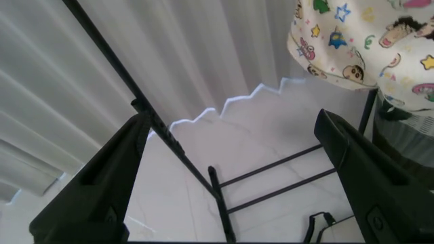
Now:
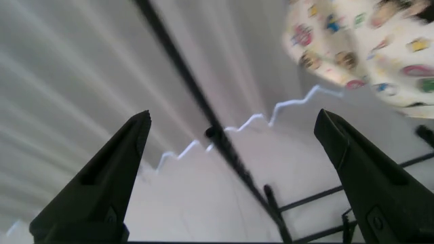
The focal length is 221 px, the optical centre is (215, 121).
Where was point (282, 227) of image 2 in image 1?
[219, 200]
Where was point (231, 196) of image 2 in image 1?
[181, 177]
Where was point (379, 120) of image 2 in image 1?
[306, 113]
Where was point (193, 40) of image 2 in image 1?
[148, 37]
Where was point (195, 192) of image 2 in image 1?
[150, 174]
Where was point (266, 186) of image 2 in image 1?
[209, 167]
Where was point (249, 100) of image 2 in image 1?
[202, 94]
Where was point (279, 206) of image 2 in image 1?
[220, 183]
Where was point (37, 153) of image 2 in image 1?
out of view
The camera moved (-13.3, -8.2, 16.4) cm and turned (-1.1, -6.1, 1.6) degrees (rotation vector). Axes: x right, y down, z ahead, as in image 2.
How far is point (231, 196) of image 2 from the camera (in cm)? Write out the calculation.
In image 1: (181, 177)
Lens distortion: small
Corrected for the turn = (181, 177) rotated by (1.1, 6.1, -1.6) degrees = (206, 173)
Disparity in x = 206 - 231 = -25 px
Pixels from centre = 206 - 215 = -9 px
Depth = (focal length · move right - pixels from centre · move ahead) / disparity = (221 · (-13.3) - (-9) · 16.4) / (-25) = (-2939.3 - (-147.6)) / (-25) = -2791.7 / (-25) = 111.7 cm
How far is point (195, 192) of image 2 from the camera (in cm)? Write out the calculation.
In image 1: (150, 174)
Lens distortion: small
Corrected for the turn = (150, 174) rotated by (1.1, 6.1, -1.6) degrees = (176, 170)
Disparity in y = 170 - 192 = -22 px
Pixels from centre = 170 - 121 = 49 px
Depth = (focal length · move down - pixels from centre · move ahead) / disparity = (221 · (-8.2) - 49 · 16.4) / (-22) = (-1812.2 - 803.6) / (-22) = -2615.8 / (-22) = 118.9 cm
